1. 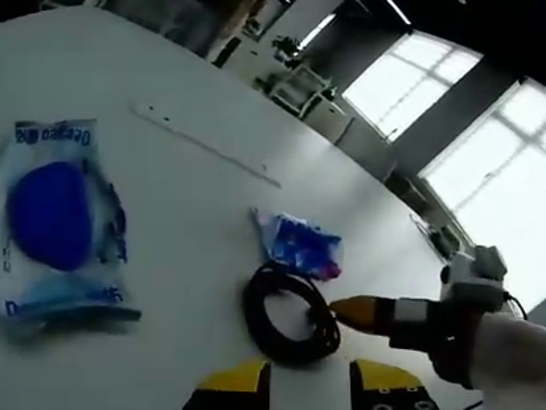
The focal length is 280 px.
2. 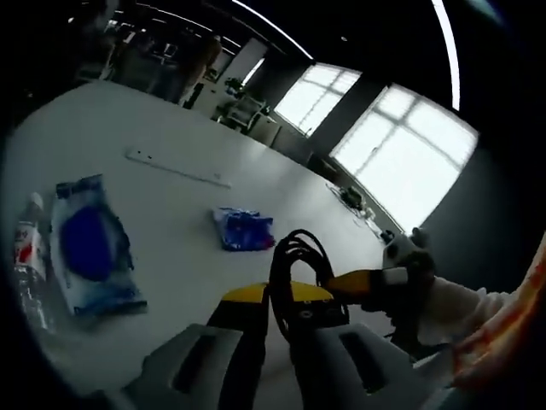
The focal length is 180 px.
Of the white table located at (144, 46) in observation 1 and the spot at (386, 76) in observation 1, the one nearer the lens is the white table located at (144, 46) in observation 1.
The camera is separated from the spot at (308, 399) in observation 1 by 0.21 meters.
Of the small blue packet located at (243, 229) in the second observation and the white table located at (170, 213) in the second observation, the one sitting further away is the small blue packet.
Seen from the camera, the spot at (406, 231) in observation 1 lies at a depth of 1.00 meters.
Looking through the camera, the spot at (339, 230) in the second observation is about 0.78 meters away.
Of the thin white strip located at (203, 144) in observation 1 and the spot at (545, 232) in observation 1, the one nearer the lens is the thin white strip located at (203, 144) in observation 1.
